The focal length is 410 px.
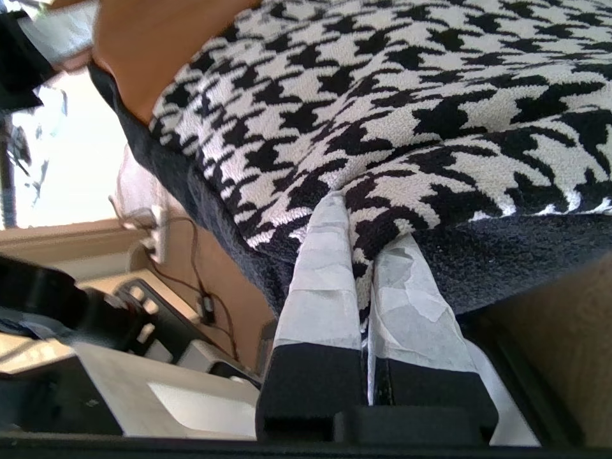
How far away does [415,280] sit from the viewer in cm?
8.9

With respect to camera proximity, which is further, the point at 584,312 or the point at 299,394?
the point at 584,312

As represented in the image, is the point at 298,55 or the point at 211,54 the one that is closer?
the point at 298,55

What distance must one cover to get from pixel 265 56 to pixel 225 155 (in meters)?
0.052

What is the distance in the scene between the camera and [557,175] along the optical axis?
98 millimetres

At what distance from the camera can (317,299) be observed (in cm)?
8.3

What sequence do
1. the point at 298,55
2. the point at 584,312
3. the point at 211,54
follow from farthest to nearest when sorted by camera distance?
the point at 584,312, the point at 211,54, the point at 298,55

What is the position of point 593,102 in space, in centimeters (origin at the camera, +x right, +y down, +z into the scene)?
(7.6, -3.3, 10.5)

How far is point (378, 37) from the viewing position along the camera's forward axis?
15.9 cm

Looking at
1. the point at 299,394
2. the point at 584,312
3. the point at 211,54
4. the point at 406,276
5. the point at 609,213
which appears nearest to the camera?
the point at 299,394

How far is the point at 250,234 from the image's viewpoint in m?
0.129

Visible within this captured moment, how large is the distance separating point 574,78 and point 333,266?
8.2cm

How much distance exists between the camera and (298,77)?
0.165 m

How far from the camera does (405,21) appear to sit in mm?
164

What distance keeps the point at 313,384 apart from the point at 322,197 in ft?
0.178

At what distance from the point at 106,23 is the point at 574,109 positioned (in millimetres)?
256

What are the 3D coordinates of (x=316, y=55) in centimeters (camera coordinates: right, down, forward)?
(0.4, -7.1, 16.7)

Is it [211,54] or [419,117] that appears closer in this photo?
[419,117]

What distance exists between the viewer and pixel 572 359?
1.934 feet

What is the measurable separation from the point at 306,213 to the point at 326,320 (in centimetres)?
4.1

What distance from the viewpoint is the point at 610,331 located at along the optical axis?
0.554m

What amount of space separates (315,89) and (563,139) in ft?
0.289

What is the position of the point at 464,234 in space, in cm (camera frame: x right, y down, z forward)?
(4.5, 0.1, 11.5)
